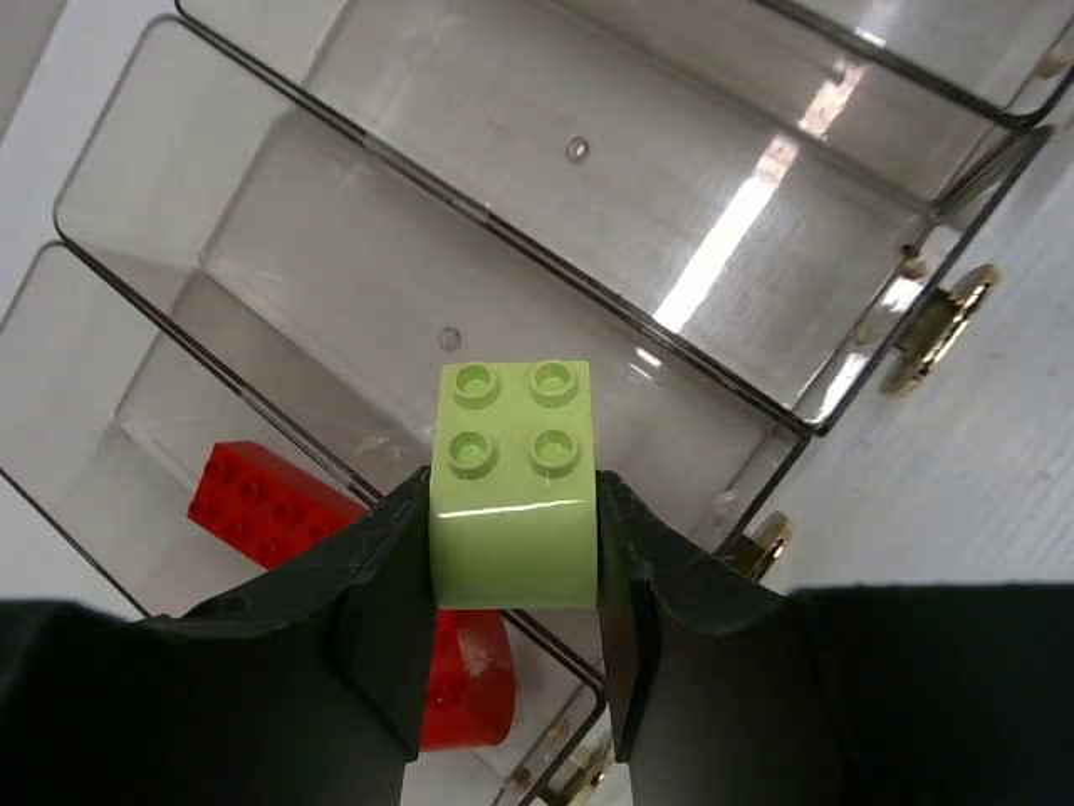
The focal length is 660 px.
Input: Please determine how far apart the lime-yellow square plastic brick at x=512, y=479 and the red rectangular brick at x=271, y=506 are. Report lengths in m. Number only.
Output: 0.142
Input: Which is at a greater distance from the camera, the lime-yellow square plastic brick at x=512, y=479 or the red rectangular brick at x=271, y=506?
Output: red rectangular brick
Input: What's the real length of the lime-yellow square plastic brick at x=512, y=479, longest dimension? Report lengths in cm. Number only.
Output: 5.0
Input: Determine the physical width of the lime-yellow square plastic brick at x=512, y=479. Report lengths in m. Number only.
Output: 0.031
